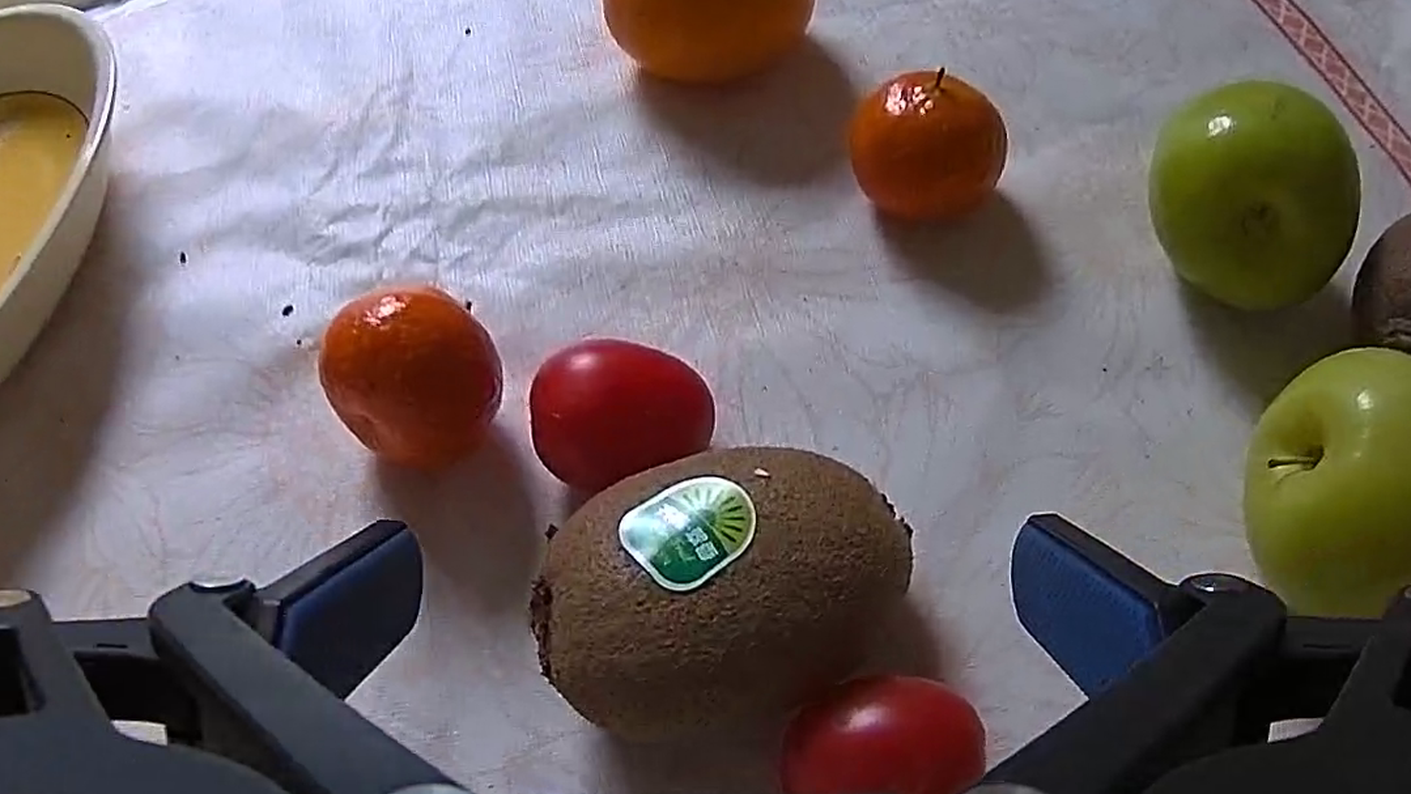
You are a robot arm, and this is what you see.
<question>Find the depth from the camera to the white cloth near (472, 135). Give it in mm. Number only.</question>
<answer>262</answer>
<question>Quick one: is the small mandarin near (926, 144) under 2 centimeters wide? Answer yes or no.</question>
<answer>no</answer>
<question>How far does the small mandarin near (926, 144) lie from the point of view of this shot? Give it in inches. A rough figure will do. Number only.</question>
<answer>9</answer>
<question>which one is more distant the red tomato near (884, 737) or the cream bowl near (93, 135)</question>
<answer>cream bowl</answer>
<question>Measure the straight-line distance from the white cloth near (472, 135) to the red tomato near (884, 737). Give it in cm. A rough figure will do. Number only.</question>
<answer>19</answer>
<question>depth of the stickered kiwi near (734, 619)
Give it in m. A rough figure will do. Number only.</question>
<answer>0.14</answer>
